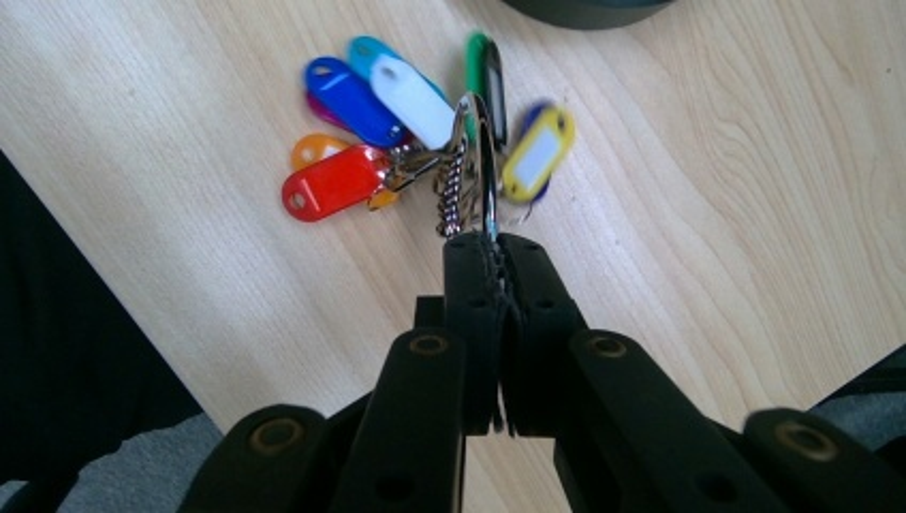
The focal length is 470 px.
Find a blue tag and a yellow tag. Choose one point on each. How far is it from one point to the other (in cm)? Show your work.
Blue tag: pixel (349, 95), depth ≈ 18.8 cm
Yellow tag: pixel (539, 150), depth ≈ 21.3 cm
Difference across the image ≈ 8.4 cm
Depth difference = 21.3 - 18.8 = 2.5 cm
Straight-line distance = √(difference across the image² + depth difference²) = √(8.4² + 2.5²) = 8.8 cm
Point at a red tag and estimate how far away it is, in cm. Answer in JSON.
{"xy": [332, 182], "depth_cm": 19.2}
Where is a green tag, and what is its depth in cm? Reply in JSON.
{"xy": [477, 58], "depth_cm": 19.7}
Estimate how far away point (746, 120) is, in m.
0.238
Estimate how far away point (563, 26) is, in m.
0.212
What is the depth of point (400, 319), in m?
0.218
